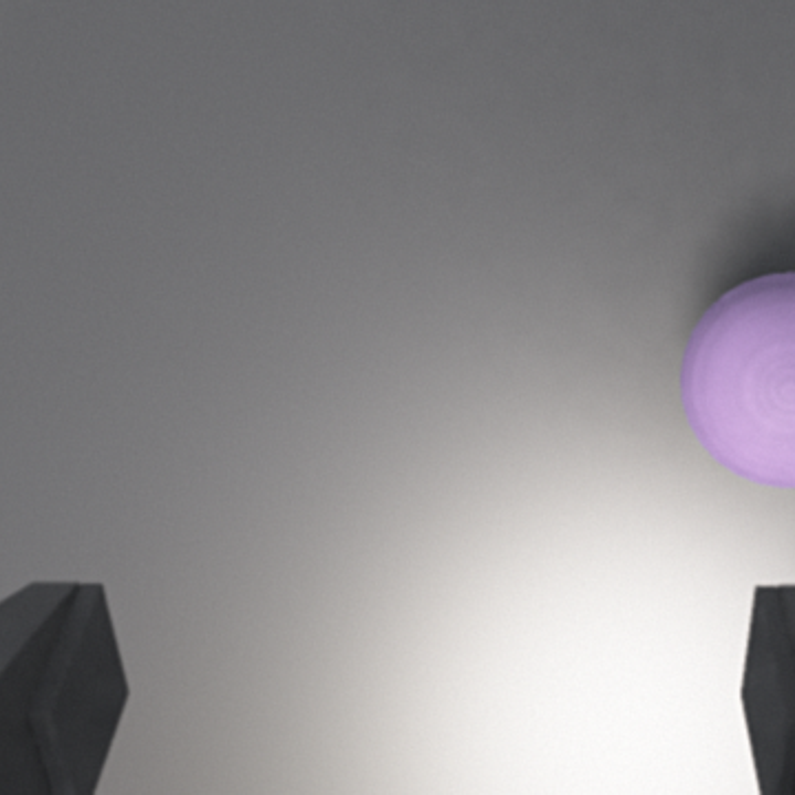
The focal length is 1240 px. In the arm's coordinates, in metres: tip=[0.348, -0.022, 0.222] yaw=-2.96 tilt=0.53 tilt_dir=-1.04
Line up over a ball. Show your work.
Ball: at (791, 380)
Spot straight below the gripper: (640, 415)
Gap right in the picture ≈ 0.043 m
Gap up in the picture ≈ 0.016 m
Picture right, in the arm's axes = (cos(yaw), sin(yaw)) = (cos(-2.96), sin(-2.96)) = (-0.984, -0.181)
Picture up, in the arm's axes = (-sin(yaw), cos(yaw)) = (0.181, -0.984)
Move = gap right * picture right + gap up * picture up = 0.043 * (-0.984, -0.181) + 0.016 * (0.181, -0.984) = (-0.039, -0.024) m
New position = tip + move = (0.348, -0.022) + (-0.039, -0.024) = (0.309, -0.046) m
Distance to move = sqrt((-0.039)^2 + (-0.024)^2) = 0.046 m
Lined up before the move (within 0.02 m)? 0.046 >= 0.02, so no
